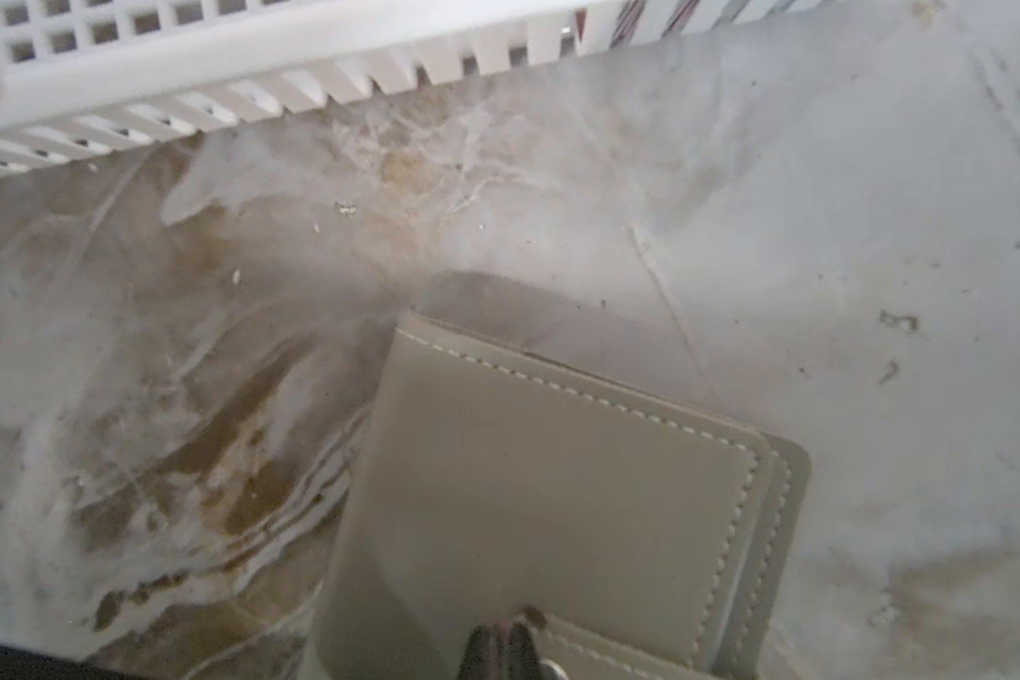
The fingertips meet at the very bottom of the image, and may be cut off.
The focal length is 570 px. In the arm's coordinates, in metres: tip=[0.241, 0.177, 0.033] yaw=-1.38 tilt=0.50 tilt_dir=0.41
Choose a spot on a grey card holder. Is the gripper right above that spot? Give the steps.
Grey card holder: at (554, 498)
Where the gripper would land: (517, 601)
Offset right in the picture ≈ 0.009 m
Offset up in the picture ≈ 0.024 m
Picture right, in the arm's axes = (cos(yaw), sin(yaw)) = (cos(-1.38), sin(-1.38)) = (0.190, -0.982)
Picture up, in the arm's axes = (-sin(yaw), cos(yaw)) = (0.982, 0.190)
Move = offset right × picture right + offset up × picture up = 0.009 × (0.190, -0.982) + 0.024 × (0.982, 0.190) = (0.025, -0.004) m
Target = tip + move = (0.241, 0.177) + (0.025, -0.004) = (0.266, 0.173) m
Distance to move = √(0.025² + (-0.004)²) = 0.025 m
Lined up (within 0.02 m)? 0.025 ≥ 0.02, so no
